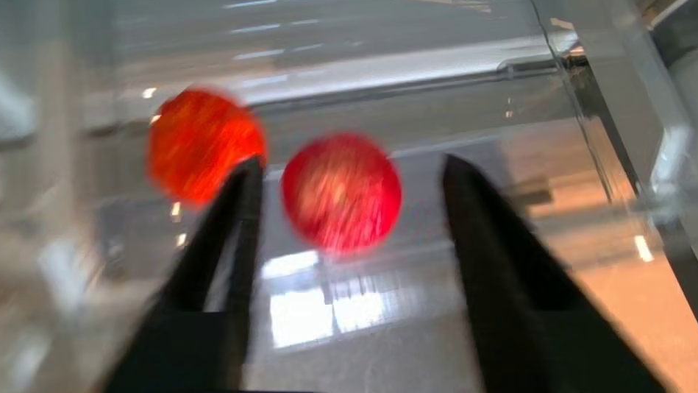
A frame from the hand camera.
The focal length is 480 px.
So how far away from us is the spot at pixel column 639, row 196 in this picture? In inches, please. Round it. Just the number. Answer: 17
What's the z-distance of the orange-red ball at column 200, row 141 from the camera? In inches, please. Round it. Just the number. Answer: 11
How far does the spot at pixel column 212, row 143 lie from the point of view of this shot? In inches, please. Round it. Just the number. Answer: 11
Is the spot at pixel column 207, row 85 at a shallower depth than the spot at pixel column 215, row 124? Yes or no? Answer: no
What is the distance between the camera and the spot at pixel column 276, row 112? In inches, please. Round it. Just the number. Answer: 16
